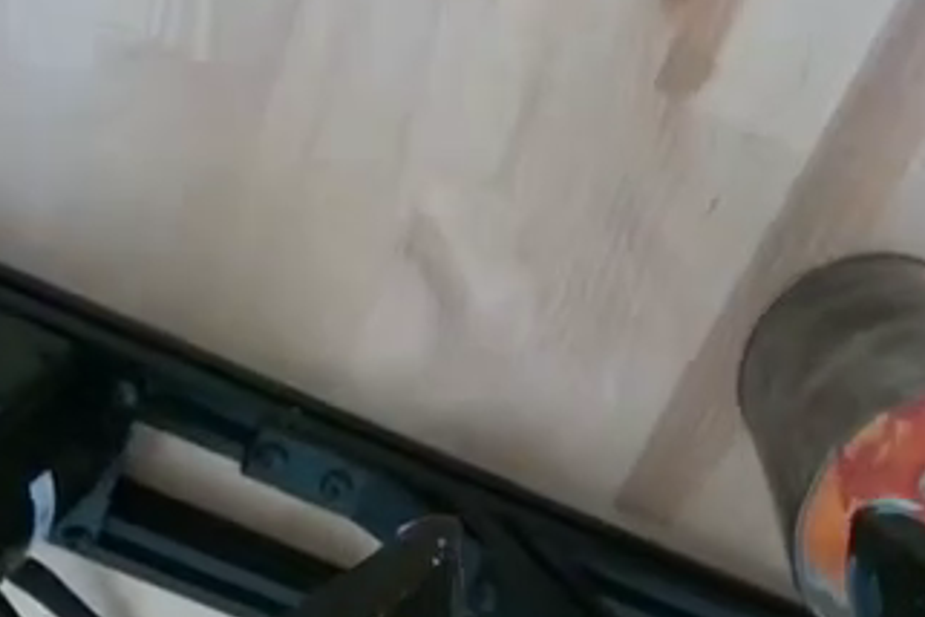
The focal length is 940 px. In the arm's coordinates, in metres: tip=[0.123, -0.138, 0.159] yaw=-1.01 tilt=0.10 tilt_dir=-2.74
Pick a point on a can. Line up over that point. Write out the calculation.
Can: at (912, 413)
Where the gripper would land: (610, 187)
Error right in the image ≈ 0.061 m
Error up in the image ≈ -0.027 m
Image right, in the arm's axes = (cos(yaw), sin(yaw)) = (cos(-1.01), sin(-1.01)) = (0.532, -0.847)
Image up, in the arm's axes = (-sin(yaw), cos(yaw)) = (0.847, 0.532)
Move = error right · image right + error up · image up = 0.061 · (0.532, -0.847) + (-0.027) · (0.847, 0.532) = (0.010, -0.066) m
New position = tip + move = (0.123, -0.138) + (0.010, -0.066) = (0.133, -0.204) m
Length of the move = √(0.010² + (-0.066)²) = 0.067 m
Lined up before moving (within 0.02 m)? 0.067 ≥ 0.02, so no
